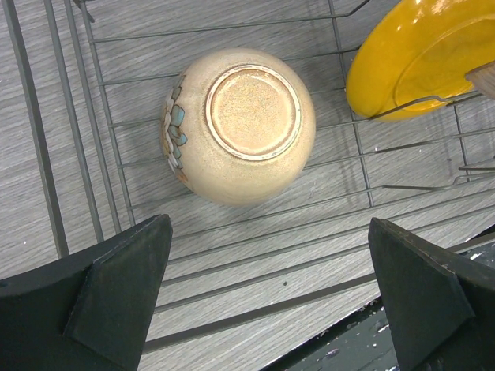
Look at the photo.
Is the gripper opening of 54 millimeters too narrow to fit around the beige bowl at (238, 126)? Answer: Yes.
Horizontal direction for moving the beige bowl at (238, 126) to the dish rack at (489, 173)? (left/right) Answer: Right.
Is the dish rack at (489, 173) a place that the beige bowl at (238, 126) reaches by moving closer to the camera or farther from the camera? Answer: Farther.
